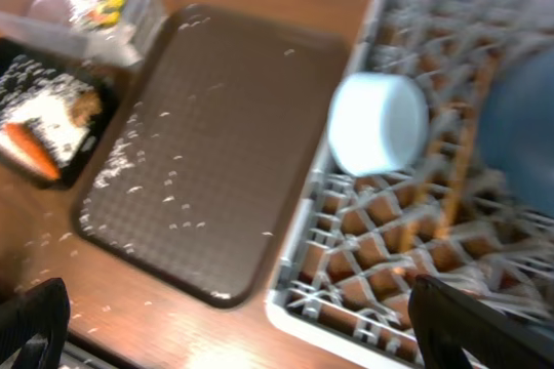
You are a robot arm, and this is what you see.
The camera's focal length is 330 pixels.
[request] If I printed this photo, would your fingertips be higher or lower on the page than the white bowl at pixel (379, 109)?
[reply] Lower.
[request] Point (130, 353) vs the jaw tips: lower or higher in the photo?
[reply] Lower.
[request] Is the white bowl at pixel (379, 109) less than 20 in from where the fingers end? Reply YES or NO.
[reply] YES.
